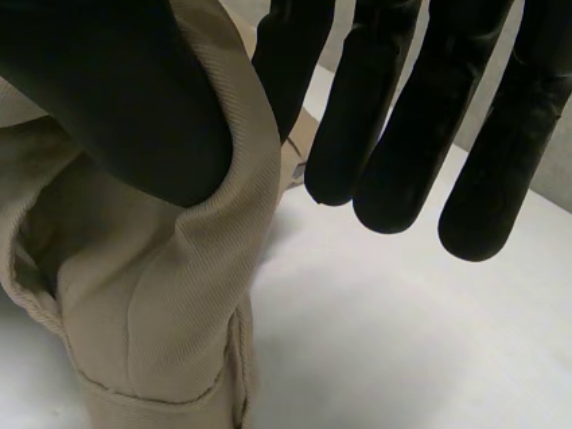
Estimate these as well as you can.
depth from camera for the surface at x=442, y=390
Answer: 32.6 centimeters
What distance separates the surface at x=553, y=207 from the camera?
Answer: 57.9 centimeters
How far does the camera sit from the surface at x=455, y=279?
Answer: 42.5 centimeters
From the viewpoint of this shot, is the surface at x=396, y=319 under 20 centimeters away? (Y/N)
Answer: N
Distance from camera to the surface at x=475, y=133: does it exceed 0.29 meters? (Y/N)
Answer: Y
